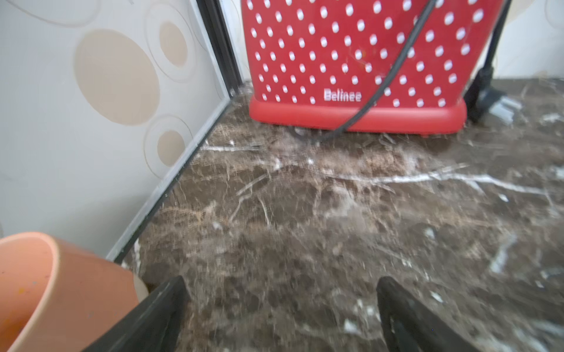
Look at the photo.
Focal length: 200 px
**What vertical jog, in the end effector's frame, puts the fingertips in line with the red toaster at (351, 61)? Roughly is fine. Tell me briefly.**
Target offset 4 inches up.

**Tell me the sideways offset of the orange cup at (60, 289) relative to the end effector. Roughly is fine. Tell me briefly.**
Best guess: 5 inches to the left.

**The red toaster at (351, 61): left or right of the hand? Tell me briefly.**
From what I can see, right.

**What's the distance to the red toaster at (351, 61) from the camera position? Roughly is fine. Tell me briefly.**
8 inches or so.

